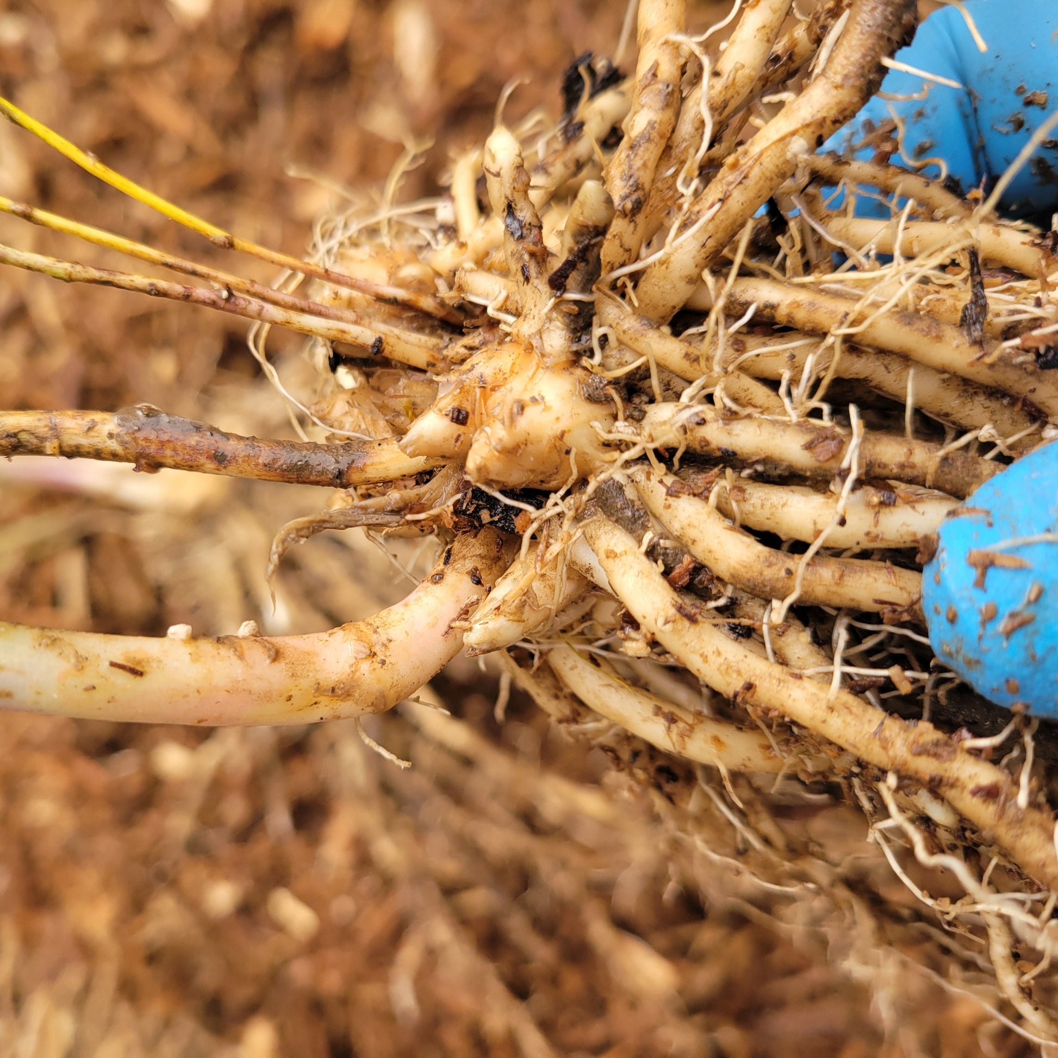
To fit around the pale tan root at (815, 449), the fingers should spread 0.008m.
The distance between the lens and the pale tan root at (815, 449) is 0.165m.
